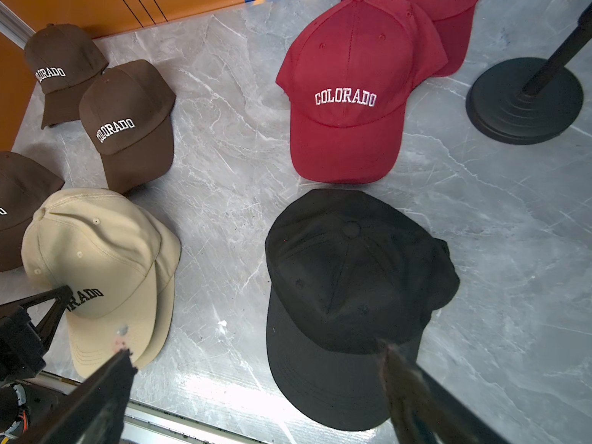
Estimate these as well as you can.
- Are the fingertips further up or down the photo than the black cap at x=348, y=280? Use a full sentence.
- In the photo, the fingertips appear further down.
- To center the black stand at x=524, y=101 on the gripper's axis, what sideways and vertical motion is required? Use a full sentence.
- In the plane normal to the approach direction, the tool must move to align with the black stand at x=524, y=101 by 33.2 centimeters right and 6.7 centimeters up.
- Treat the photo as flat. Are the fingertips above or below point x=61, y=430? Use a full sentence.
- In the photo, the fingertips are above point x=61, y=430.
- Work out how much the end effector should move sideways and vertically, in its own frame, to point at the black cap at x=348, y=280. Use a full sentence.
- The alignment correction needed for the black cap at x=348, y=280 in gripper coordinates is 8.5 centimeters right and 7.2 centimeters down.
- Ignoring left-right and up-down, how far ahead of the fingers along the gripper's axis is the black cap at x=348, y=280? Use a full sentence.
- Counting only the direction the gripper points, the black cap at x=348, y=280 is ahead of the jaw tips by 13.4 centimeters.
